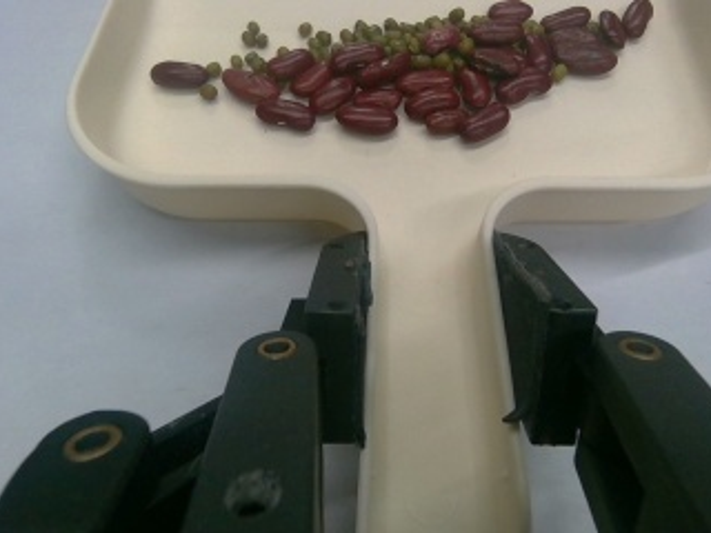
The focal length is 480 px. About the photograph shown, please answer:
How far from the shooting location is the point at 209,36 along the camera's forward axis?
152mm

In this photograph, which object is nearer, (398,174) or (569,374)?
(569,374)

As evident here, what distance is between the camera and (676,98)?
4.97 inches

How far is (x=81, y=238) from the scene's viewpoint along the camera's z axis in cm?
12.4

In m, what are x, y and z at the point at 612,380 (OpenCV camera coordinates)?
(0.034, 0.015, 0.062)

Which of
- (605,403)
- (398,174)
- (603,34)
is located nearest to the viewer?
(605,403)

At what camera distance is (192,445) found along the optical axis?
0.07 metres

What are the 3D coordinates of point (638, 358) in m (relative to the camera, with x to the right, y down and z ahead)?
(0.039, 0.013, 0.064)

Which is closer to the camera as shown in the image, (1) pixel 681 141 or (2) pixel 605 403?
(2) pixel 605 403

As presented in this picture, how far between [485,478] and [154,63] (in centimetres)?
14.2

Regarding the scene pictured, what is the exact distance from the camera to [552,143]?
0.12 meters

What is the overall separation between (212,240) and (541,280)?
8.1 cm

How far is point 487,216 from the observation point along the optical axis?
9.6 centimetres

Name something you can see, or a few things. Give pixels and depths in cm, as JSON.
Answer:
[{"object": "cream plastic dustpan", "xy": [429, 200], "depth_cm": 11.2}]

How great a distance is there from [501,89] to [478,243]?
53mm

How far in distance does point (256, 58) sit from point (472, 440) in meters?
0.12

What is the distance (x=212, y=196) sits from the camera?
3.98 inches

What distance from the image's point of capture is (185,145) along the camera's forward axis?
0.13 m
